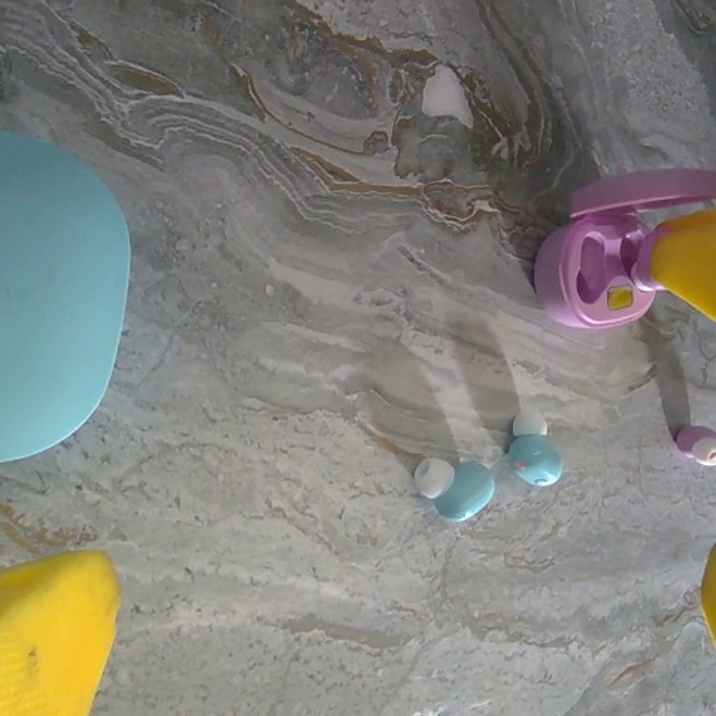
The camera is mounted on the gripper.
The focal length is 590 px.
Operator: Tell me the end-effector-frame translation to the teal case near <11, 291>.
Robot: 70 mm left, then 38 mm up, then 27 mm forward
